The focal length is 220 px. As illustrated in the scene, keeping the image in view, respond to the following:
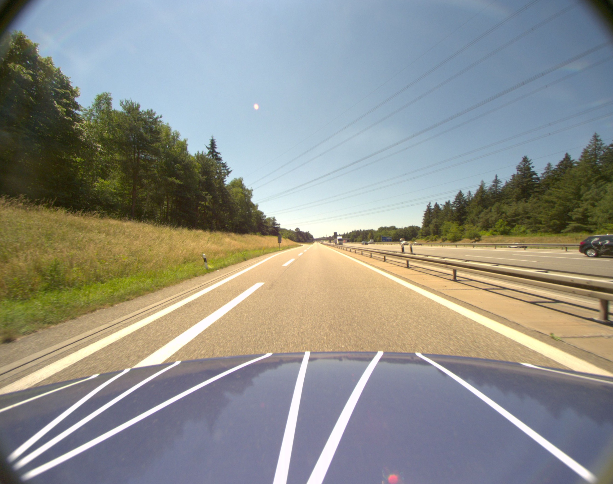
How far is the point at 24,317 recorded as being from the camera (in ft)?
14.7

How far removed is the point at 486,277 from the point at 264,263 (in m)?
14.4

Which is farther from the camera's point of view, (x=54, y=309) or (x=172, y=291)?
(x=172, y=291)

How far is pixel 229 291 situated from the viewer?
771cm

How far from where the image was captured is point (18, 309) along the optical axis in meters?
4.90

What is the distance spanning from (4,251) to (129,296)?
3.97 m

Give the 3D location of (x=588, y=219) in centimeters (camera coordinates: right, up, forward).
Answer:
(7318, 654, 5599)

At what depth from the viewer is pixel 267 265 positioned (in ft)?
52.2

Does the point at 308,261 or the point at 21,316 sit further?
the point at 308,261

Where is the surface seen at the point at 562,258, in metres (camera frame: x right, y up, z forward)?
(17.25, -0.98, 14.56)

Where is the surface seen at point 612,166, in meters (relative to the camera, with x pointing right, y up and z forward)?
(102.79, 26.26, 72.57)

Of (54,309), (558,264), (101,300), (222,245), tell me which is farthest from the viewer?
(222,245)

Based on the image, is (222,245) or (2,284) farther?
(222,245)

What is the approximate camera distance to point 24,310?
4.85m

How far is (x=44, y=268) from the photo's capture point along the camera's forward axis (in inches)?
256

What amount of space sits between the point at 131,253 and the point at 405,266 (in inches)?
573

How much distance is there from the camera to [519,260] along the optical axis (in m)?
14.1

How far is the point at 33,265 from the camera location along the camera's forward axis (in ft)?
20.5

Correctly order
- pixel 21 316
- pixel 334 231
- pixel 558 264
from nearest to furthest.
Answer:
pixel 21 316 → pixel 558 264 → pixel 334 231

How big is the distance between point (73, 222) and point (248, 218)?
149 feet

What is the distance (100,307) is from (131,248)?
253 inches

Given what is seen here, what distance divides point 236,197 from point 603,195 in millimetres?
91052

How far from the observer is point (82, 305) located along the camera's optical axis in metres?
5.35
